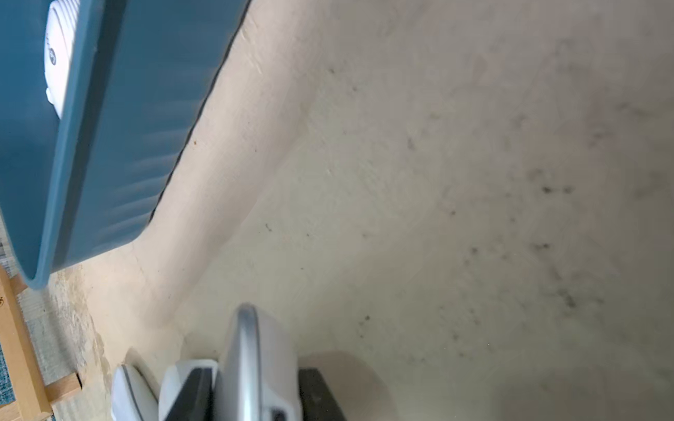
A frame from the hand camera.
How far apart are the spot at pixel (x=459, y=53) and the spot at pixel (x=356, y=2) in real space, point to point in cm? about 3.0 cm
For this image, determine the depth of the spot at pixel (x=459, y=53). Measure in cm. about 8.6 cm
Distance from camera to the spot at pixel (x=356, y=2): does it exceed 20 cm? no
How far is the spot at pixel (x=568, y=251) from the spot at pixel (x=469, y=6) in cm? about 5.3 cm
